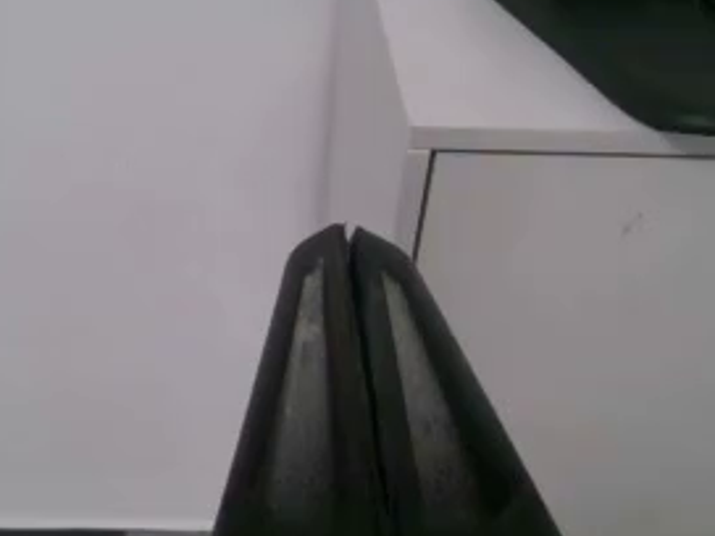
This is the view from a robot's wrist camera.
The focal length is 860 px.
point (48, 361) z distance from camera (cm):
69.5
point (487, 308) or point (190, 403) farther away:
point (190, 403)
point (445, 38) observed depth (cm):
34.5
